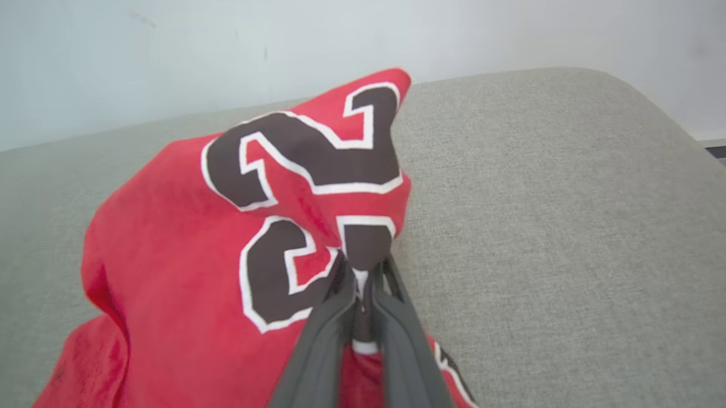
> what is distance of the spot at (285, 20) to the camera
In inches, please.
17.8
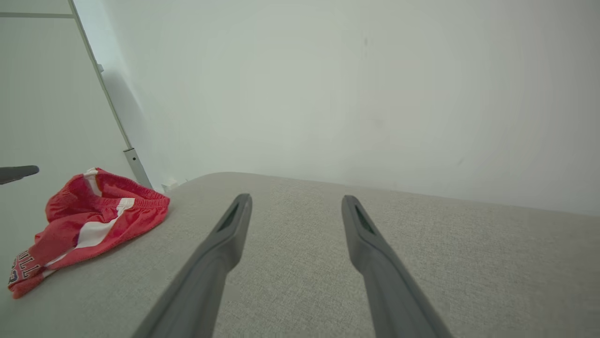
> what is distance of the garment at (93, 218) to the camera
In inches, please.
13.1
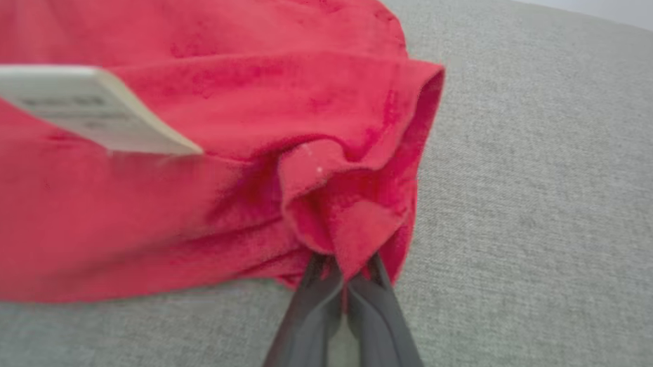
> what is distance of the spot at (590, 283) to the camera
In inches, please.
4.6
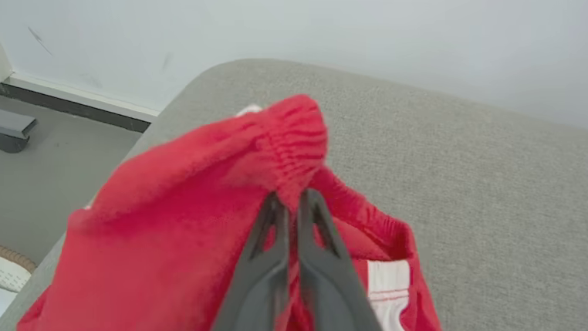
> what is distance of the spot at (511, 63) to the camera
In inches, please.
19.0
